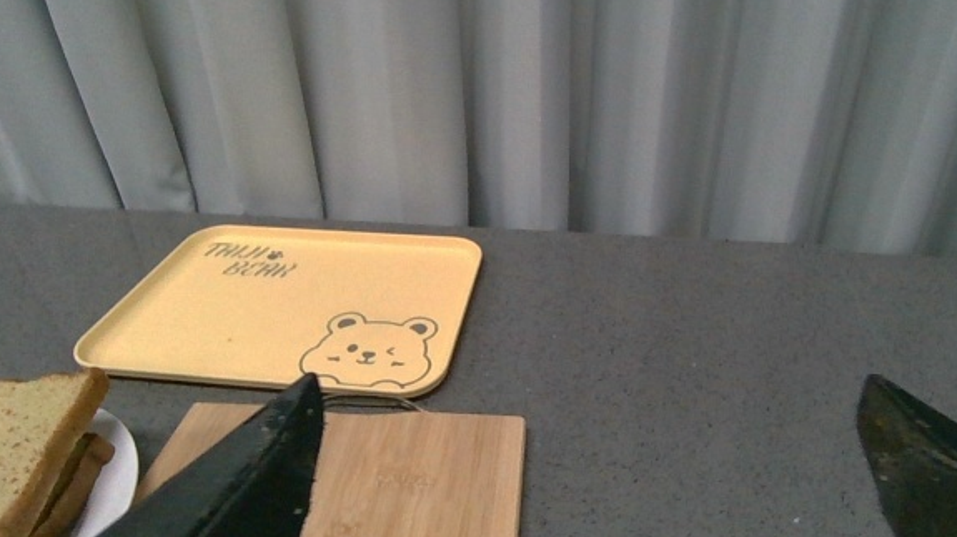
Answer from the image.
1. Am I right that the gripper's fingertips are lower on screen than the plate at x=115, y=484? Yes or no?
no
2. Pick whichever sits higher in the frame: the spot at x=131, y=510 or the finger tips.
the finger tips
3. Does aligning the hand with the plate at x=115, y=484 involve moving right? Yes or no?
no
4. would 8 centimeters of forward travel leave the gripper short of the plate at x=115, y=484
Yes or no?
yes
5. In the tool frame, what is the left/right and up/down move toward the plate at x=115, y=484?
25.8 centimeters to the left, 26.1 centimeters down
